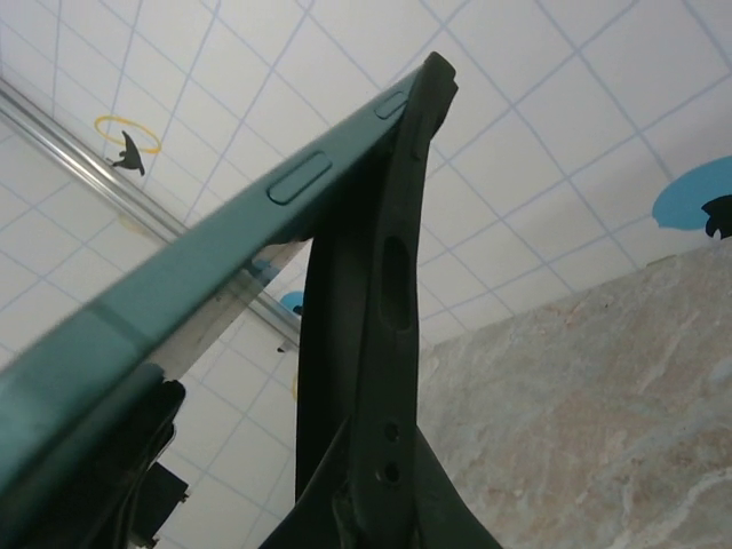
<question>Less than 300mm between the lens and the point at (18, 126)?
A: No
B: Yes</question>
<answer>A</answer>
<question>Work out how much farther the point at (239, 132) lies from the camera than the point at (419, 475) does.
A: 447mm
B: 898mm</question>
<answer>A</answer>
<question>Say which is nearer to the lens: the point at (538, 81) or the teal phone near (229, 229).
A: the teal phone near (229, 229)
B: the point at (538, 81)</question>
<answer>A</answer>
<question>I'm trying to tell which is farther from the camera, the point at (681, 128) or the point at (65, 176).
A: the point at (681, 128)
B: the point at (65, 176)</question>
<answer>B</answer>
